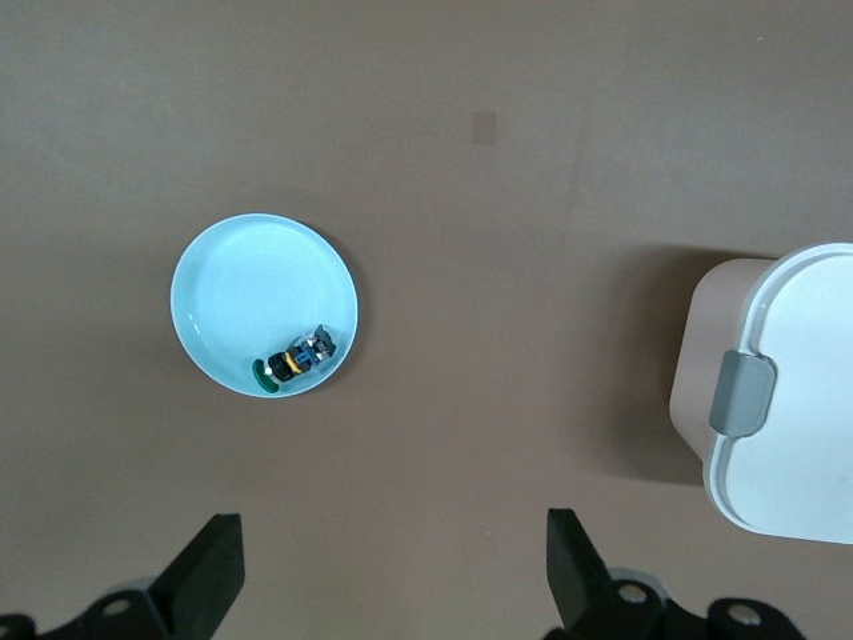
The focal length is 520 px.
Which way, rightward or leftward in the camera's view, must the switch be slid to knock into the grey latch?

Rightward.

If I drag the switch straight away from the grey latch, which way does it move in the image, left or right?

Left.

